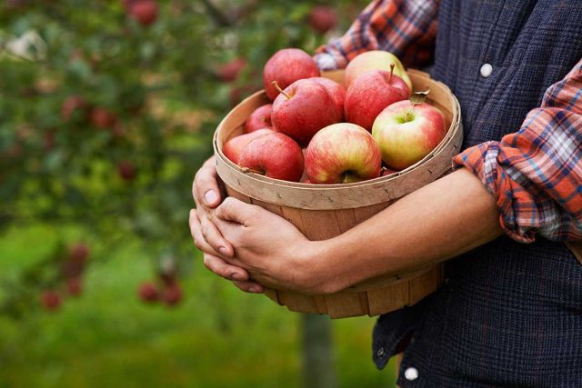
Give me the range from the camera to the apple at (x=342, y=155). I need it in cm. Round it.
Around 114 centimeters.
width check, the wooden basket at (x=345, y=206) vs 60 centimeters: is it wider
No.
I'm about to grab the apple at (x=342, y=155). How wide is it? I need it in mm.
Around 78 millimeters.
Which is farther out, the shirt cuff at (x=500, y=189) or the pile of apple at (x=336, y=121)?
The pile of apple.
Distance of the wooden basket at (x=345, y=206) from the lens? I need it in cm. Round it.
Around 113 centimeters.
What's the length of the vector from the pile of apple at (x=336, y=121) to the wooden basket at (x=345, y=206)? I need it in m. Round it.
Around 0.17 meters.
